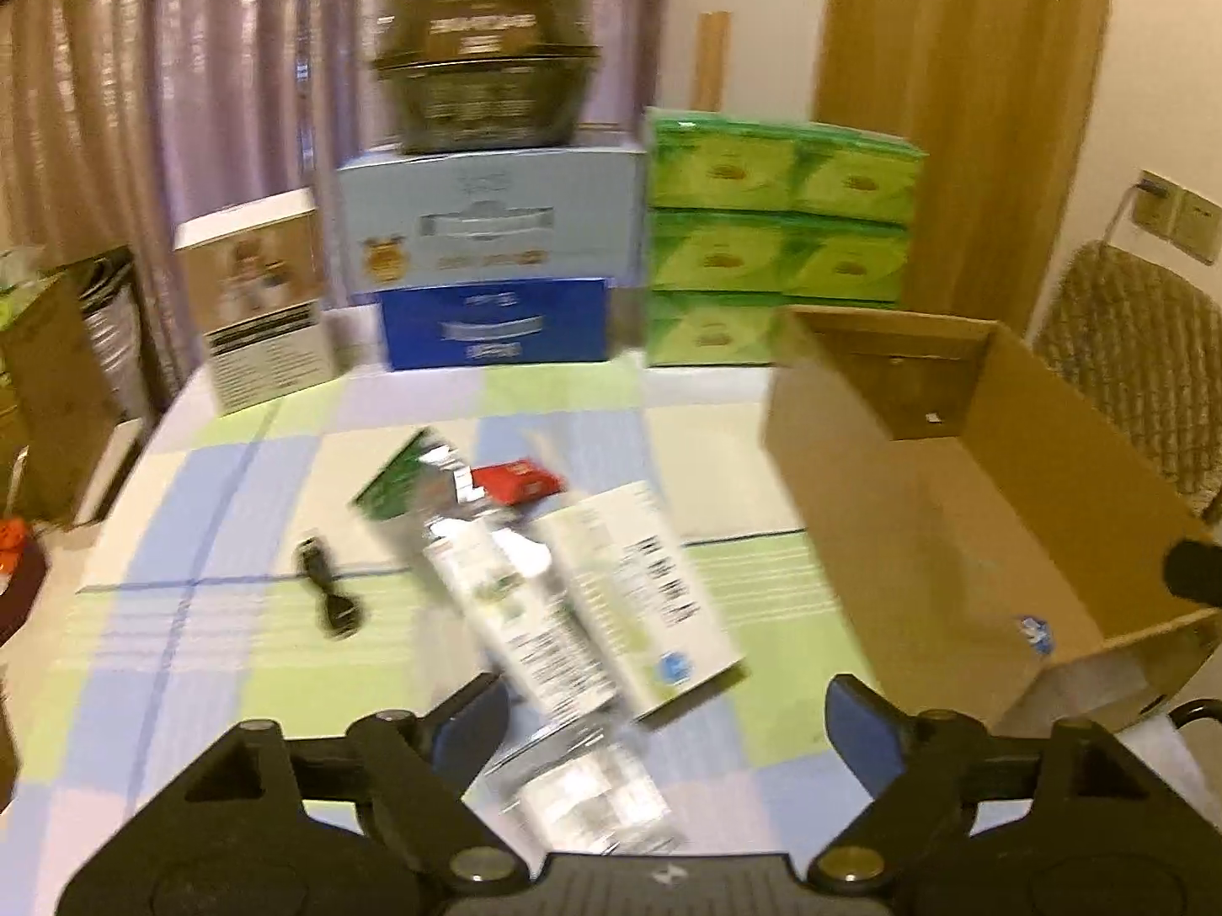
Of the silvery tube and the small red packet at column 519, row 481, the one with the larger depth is the small red packet.
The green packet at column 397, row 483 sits 411 mm from the camera.
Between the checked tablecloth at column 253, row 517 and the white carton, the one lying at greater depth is the checked tablecloth.
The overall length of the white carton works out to 123 mm.
